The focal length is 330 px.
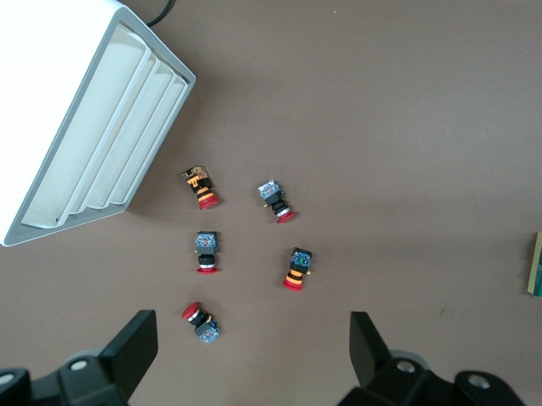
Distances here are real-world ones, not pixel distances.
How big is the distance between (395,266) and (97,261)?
1.922ft

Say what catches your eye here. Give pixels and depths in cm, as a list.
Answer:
- red push-buttons (192,311): 63.1 cm

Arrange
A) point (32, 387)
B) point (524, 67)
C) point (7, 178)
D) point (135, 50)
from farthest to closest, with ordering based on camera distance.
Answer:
point (524, 67) → point (135, 50) → point (7, 178) → point (32, 387)

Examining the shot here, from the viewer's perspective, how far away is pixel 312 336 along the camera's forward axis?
25.90 inches

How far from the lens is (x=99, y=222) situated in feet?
2.08

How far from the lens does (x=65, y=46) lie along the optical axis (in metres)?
0.32

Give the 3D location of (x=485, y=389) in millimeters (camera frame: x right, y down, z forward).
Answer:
(60, 52, 92)

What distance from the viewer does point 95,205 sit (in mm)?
518

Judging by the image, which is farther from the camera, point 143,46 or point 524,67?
point 524,67

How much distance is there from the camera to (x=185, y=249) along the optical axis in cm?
63.9

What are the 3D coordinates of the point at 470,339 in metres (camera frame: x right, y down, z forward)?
(0.395, 0.267, 0.653)

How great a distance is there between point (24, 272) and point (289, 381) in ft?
1.90

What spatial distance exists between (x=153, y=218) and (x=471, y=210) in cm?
60.7

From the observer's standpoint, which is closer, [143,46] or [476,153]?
[143,46]

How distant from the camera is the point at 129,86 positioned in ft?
1.31

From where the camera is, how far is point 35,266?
64.9 centimetres

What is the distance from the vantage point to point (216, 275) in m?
0.65

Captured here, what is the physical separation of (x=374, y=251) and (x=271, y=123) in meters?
0.31
